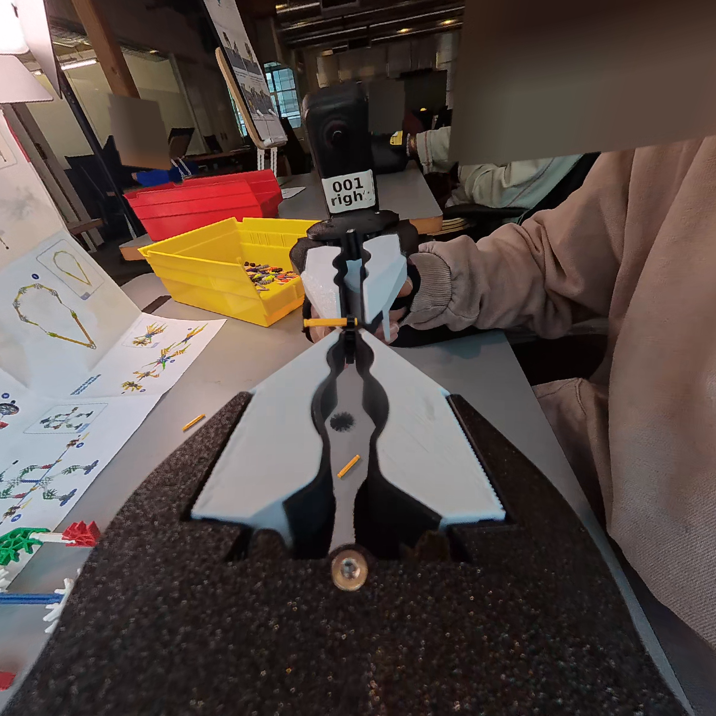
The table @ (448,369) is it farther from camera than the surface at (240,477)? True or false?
true
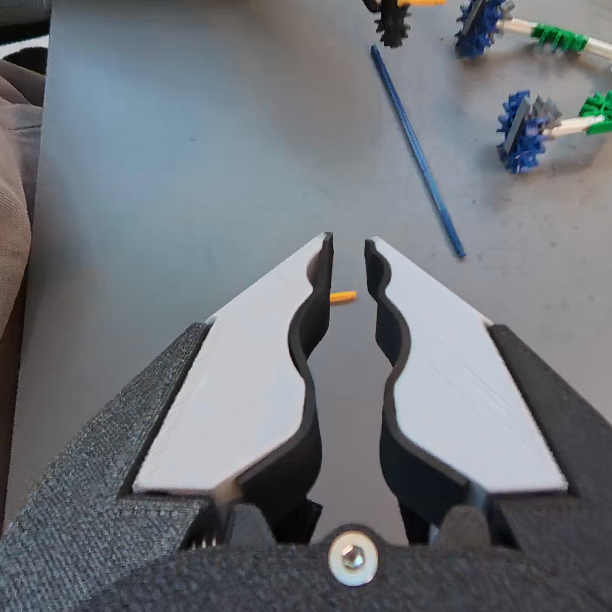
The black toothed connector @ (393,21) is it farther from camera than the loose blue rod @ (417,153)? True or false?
false
